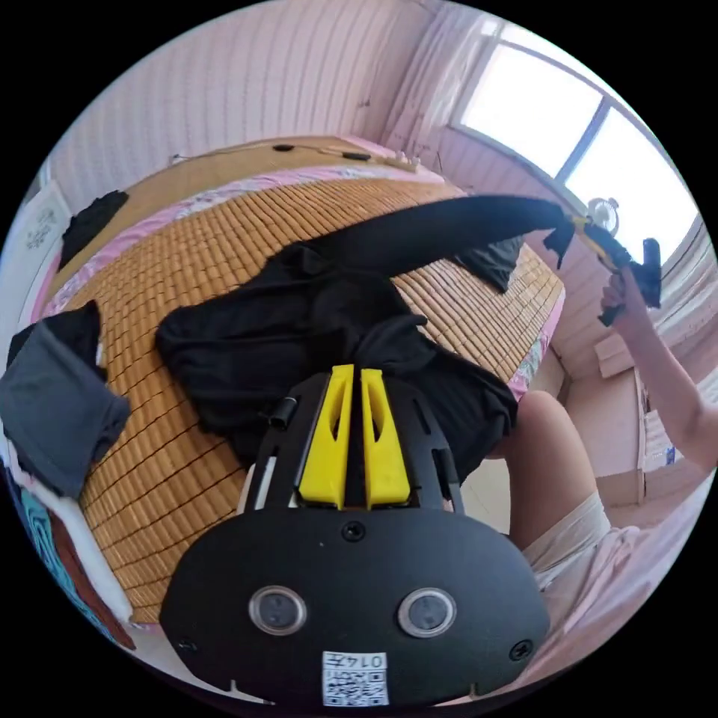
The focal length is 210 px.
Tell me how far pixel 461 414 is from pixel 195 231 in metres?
0.686

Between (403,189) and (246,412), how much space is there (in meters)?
0.880

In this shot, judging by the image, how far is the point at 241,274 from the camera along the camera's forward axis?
1.064ft

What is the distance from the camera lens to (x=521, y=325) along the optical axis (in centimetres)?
43.9

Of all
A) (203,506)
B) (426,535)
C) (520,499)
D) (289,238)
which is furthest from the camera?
(289,238)

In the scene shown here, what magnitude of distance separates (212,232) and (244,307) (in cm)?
29.2

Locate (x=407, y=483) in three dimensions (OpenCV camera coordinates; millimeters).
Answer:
(15, 40, 64)

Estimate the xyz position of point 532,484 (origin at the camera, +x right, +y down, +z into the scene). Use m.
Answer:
(0.304, 0.213, 0.269)

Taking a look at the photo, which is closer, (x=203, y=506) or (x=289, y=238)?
(x=203, y=506)

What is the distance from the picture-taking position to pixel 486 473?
2.635 ft

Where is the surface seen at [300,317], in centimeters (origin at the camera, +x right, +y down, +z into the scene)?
(-9.0, -6.9, 29.0)

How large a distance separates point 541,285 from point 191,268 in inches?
41.48

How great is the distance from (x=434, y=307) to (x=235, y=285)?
0.365 meters

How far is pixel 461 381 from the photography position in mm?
317

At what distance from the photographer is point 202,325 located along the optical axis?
0.842 ft

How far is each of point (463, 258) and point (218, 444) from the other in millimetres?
620

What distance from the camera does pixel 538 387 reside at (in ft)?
3.617

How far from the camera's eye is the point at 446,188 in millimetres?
787

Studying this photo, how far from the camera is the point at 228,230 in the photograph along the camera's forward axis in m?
0.367

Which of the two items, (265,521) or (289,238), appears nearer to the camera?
(265,521)

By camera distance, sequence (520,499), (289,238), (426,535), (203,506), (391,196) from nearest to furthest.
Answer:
(426,535)
(203,506)
(520,499)
(289,238)
(391,196)

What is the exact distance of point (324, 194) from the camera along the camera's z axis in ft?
1.627

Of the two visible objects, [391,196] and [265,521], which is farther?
[391,196]
